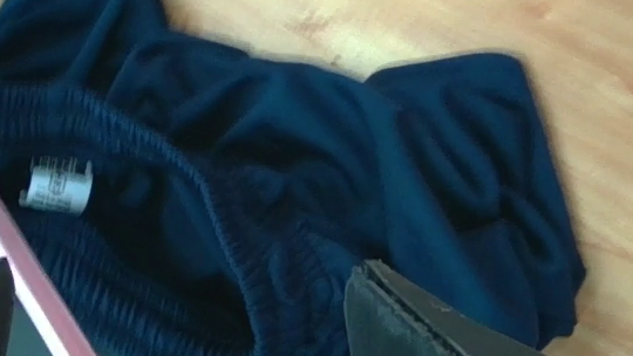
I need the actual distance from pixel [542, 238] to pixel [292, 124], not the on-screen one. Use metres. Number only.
0.117
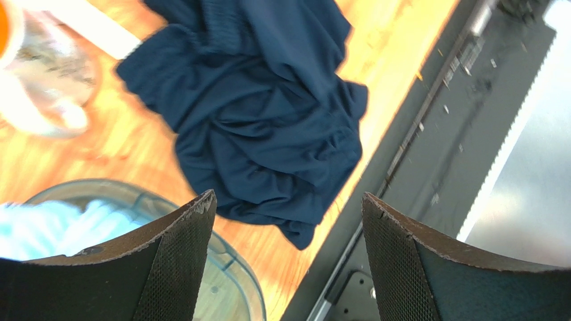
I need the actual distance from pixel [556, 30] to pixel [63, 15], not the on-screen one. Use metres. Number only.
0.635
